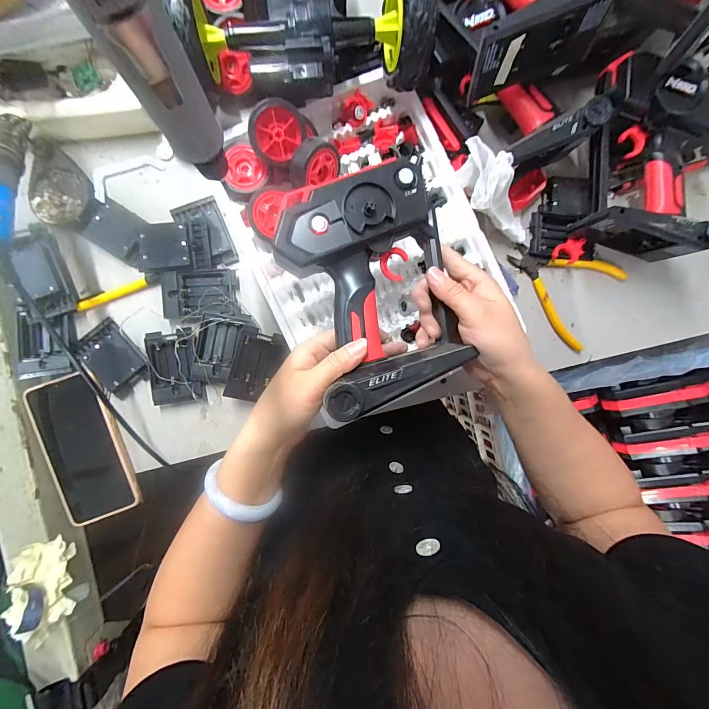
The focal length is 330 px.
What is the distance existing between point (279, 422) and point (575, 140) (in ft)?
1.40

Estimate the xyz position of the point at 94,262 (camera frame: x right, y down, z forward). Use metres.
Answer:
(-0.303, -0.108, 0.387)

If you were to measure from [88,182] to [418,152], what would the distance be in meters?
0.38

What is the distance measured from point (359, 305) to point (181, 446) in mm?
280

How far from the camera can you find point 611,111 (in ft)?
1.15

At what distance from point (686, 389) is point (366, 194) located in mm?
594

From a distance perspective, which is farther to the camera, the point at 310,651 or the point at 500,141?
the point at 500,141

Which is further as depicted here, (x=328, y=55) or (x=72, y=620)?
(x=72, y=620)

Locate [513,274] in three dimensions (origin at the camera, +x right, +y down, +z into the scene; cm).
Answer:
(20.0, -10.2, 42.0)

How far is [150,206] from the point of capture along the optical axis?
392 mm

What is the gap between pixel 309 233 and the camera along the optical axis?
0.870 ft

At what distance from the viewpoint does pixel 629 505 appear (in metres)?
0.31

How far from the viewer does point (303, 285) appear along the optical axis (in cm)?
39.4

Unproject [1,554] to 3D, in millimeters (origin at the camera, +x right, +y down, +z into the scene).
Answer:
(-378, 214, 355)

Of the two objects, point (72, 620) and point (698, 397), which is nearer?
point (72, 620)

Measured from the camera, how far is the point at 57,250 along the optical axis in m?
0.38

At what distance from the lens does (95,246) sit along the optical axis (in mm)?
385

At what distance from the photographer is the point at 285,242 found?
26.1 centimetres

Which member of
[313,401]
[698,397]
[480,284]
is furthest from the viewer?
[698,397]

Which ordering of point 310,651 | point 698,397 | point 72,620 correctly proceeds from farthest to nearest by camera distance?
point 698,397 → point 72,620 → point 310,651

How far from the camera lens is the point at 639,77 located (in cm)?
35.2

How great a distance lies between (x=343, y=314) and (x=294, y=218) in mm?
85

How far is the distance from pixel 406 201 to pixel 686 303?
0.44 metres
